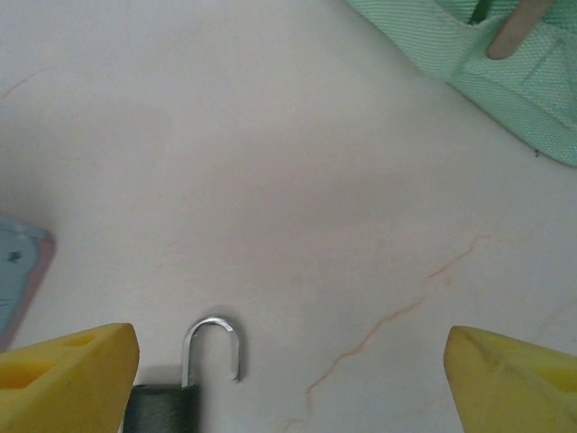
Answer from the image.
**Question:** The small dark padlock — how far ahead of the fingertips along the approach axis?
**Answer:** 0.028 metres

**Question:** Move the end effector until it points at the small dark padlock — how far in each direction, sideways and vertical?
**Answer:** 0.057 metres left and 0.068 metres down

